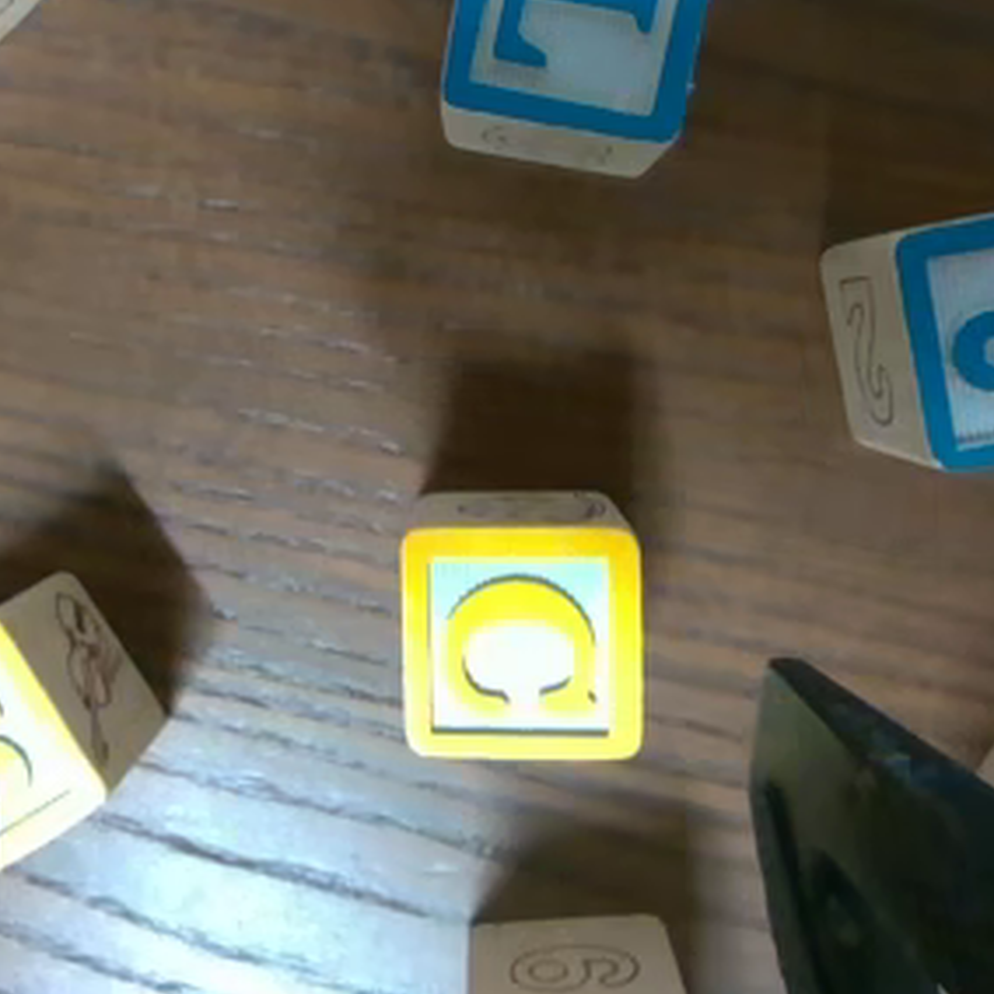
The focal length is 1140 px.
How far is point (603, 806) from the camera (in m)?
0.172
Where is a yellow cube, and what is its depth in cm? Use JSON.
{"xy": [526, 621], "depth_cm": 14.2}
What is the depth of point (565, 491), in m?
0.171
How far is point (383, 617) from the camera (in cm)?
17.5
